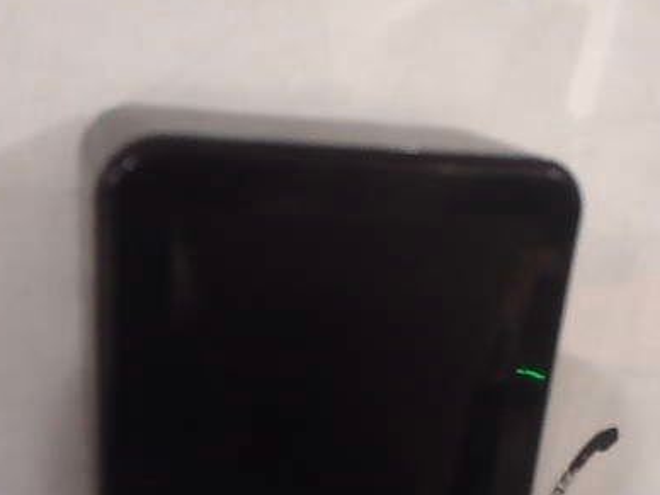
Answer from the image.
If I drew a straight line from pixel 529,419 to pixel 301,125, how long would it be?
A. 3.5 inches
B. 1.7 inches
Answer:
B. 1.7 inches
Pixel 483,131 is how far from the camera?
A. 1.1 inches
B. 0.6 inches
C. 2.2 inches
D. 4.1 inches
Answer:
D. 4.1 inches
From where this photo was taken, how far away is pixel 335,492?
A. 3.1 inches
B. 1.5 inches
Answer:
A. 3.1 inches
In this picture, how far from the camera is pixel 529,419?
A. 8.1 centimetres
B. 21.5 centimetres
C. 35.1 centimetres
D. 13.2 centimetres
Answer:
A. 8.1 centimetres
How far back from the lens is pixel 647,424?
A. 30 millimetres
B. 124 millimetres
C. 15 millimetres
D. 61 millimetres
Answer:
B. 124 millimetres
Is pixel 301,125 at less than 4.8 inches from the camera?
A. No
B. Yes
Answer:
B. Yes
